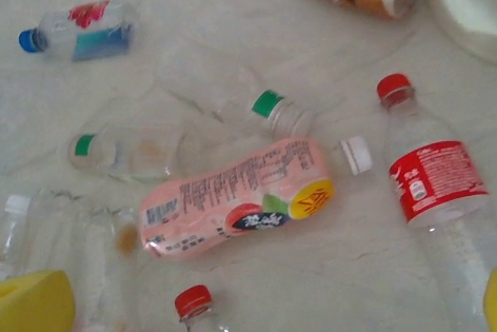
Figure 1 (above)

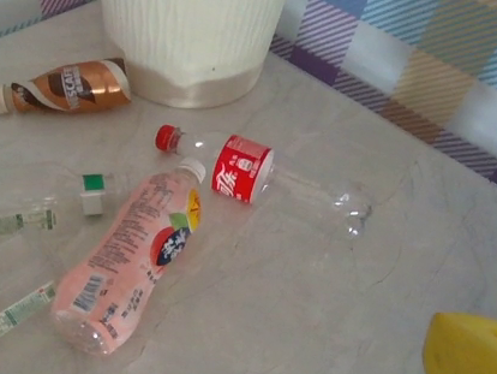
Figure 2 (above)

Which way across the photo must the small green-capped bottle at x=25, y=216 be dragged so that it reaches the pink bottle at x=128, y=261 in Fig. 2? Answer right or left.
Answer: right
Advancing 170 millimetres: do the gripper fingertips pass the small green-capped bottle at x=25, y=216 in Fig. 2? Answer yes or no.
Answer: no
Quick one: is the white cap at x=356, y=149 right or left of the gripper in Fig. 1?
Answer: right
